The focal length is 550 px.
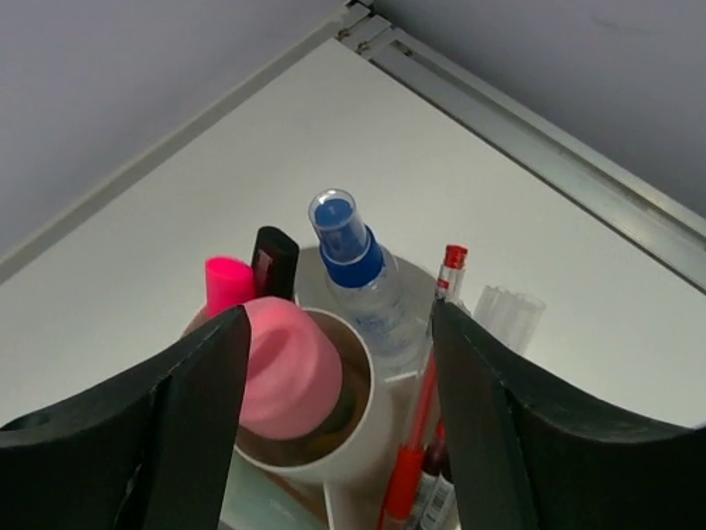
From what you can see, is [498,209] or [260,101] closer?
[498,209]

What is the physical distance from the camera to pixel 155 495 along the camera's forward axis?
3.36 inches

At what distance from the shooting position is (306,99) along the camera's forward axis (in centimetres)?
45.2

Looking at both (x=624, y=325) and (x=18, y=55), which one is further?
(x=18, y=55)

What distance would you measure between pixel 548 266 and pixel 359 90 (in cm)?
21.1

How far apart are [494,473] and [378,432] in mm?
124

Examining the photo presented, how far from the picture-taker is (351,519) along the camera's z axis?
0.21 meters

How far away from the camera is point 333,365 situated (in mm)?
184

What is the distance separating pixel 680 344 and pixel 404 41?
1.072ft

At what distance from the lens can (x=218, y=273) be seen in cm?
23.9

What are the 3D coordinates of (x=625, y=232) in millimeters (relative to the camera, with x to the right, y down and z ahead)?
(168, -20, 337)

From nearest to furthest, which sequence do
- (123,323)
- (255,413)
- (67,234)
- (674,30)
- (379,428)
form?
(255,413), (379,428), (674,30), (123,323), (67,234)

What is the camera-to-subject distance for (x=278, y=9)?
18.64 inches

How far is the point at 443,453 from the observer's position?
21.3 centimetres

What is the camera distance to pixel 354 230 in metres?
0.20

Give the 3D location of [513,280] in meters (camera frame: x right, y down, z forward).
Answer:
(0.097, 0.009, 0.332)

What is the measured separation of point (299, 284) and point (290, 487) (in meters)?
0.09

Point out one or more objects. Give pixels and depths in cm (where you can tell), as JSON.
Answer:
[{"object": "cup", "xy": [359, 450], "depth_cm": 19.9}, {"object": "metal rail", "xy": [566, 160], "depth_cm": 38.0}, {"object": "blue-capped clear tube", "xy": [354, 259]}]
